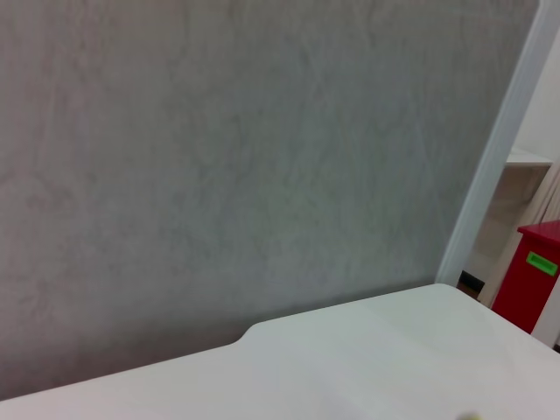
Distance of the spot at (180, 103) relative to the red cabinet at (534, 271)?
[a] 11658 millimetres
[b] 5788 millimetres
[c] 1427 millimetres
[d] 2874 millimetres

c

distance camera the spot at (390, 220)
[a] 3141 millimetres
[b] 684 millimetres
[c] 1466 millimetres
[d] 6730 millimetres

b

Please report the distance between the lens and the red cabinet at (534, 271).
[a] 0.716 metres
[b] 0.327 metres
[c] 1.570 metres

c

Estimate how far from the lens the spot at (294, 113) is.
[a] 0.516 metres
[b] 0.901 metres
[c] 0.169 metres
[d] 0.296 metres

a

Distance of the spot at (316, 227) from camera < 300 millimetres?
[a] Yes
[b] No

b

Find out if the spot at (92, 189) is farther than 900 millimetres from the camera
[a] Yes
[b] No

b

